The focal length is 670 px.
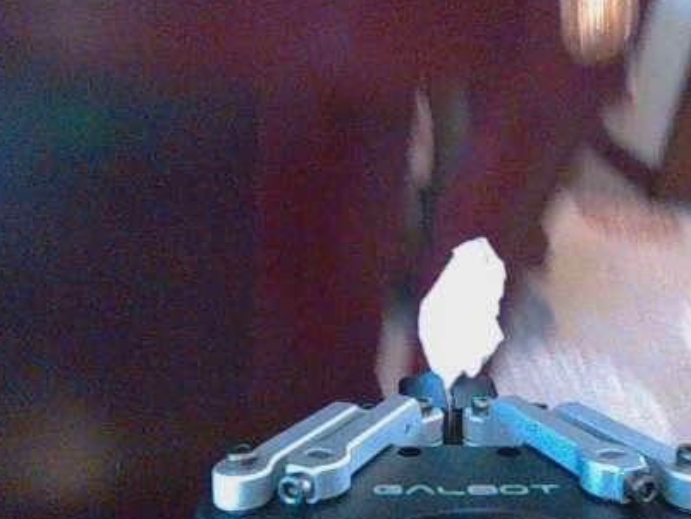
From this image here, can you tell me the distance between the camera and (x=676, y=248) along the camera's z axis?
1.67 metres

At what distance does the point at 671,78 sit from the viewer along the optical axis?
181.3 cm

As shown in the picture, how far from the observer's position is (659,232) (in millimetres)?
1741

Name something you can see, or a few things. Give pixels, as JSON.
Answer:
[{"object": "white crumpled scrap", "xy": [461, 311]}]

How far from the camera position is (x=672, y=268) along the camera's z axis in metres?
1.57

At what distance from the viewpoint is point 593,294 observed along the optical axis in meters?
1.44

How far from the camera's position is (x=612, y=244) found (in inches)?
65.27

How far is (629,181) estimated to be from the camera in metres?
2.02

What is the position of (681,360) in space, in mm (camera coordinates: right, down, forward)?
(653, 197, 1257)

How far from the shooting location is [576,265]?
1543mm
